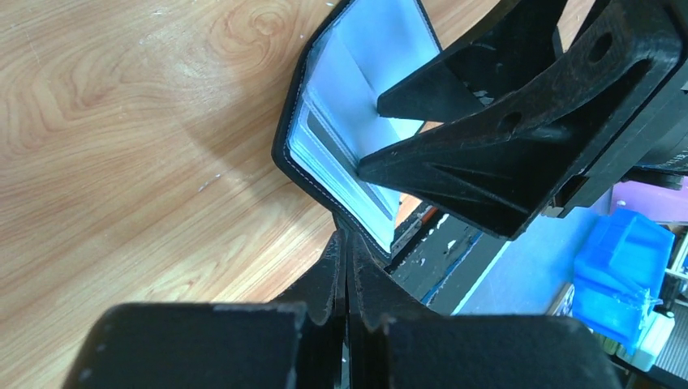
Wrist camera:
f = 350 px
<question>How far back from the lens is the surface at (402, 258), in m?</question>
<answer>0.293 meters, roughly.</answer>
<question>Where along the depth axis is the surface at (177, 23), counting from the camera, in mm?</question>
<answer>Looks like 141 millimeters.</answer>
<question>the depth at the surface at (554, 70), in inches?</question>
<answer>4.3 inches, roughly.</answer>
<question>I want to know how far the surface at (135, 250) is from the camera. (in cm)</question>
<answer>About 15.4 centimeters.</answer>
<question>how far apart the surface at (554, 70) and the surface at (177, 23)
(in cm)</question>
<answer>I'd say 14.1 centimeters.</answer>
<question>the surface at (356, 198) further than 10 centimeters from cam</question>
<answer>Yes.</answer>
